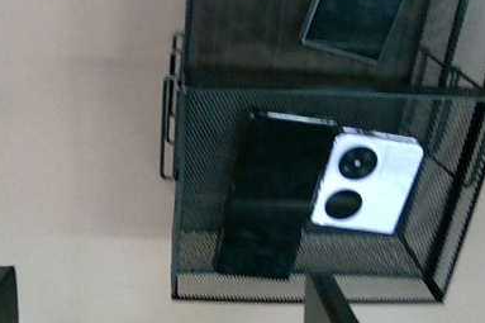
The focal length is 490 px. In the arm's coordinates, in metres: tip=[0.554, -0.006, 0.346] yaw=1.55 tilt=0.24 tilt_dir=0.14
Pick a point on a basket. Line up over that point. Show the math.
Basket: at (185, 93)
Spot straight below the gripper: (169, 42)
Error right in the image ≈ 0.012 m
Error up in the image ≈ -0.002 m
Image right, in the arm's axes = (cos(yaw), sin(yaw)) = (cos(1.55), sin(1.55)) = (0.021, 1.000)
Image up, in the arm's axes = (-sin(yaw), cos(yaw)) = (-1.000, 0.021)
Move = error right * image right + error up * image up = 0.012 * (0.021, 1.000) + (-0.002) * (-1.000, 0.021) = (0.002, 0.012) m
New position = tip + move = (0.554, -0.006) + (0.002, 0.012) = (0.556, 0.006) m
Distance to move = sqrt(0.002^2 + 0.012^2) = 0.012 m
Already lined up (within 0.02 m)? 0.012 < 0.02, so yes
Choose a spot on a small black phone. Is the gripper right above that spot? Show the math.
Small black phone: at (359, 4)
Spot straight below the gripper: (169, 42)
Error right in the image ≈ 0.164 m
Error up in the image ≈ 0.046 m
Image right, in the arm's axes = (cos(yaw), sin(yaw)) = (cos(1.55), sin(1.55)) = (0.021, 1.000)
Image up, in the arm's axes = (-sin(yaw), cos(yaw)) = (-1.000, 0.021)
Move = error right * image right + error up * image up = 0.164 * (0.021, 1.000) + 0.046 * (-1.000, 0.021) = (-0.043, 0.165) m
New position = tip + move = (0.554, -0.006) + (-0.043, 0.165) = (0.511, 0.159) m
Distance to move = sqrt((-0.043)^2 + 0.165^2) = 0.171 m
Lined up (within 0.02 m)? 0.171 >= 0.02, so no
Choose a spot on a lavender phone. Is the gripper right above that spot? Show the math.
Lavender phone: at (366, 181)
Spot straight below the gripper: (169, 42)
Error right in the image ≈ 0.159 m
Error up in the image ≈ -0.086 m
Image right, in the arm's axes = (cos(yaw), sin(yaw)) = (cos(1.55), sin(1.55)) = (0.021, 1.000)
Image up, in the arm's axes = (-sin(yaw), cos(yaw)) = (-1.000, 0.021)
Move = error right * image right + error up * image up = 0.159 * (0.021, 1.000) + (-0.086) * (-1.000, 0.021) = (0.089, 0.157) m
New position = tip + move = (0.554, -0.006) + (0.089, 0.157) = (0.643, 0.151) m
Distance to move = sqrt(0.089^2 + 0.157^2) = 0.180 m
Lined up (within 0.02 m)? 0.180 >= 0.02, so no
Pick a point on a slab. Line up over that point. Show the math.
Slab: at (265, 194)
Spot straight below the gripper: (169, 42)
Error right in the image ≈ 0.076 m
Error up in the image ≈ -0.095 m
Image right, in the arm's axes = (cos(yaw), sin(yaw)) = (cos(1.55), sin(1.55)) = (0.021, 1.000)
Image up, in the arm's axes = (-sin(yaw), cos(yaw)) = (-1.000, 0.021)
Move = error right * image right + error up * image up = 0.076 * (0.021, 1.000) + (-0.095) * (-1.000, 0.021) = (0.097, 0.074) m
New position = tip + move = (0.554, -0.006) + (0.097, 0.074) = (0.651, 0.068) m
Distance to move = sqrt(0.097^2 + 0.074^2) = 0.122 m
Already lined up (within 0.02 m)? 0.122 >= 0.02, so no
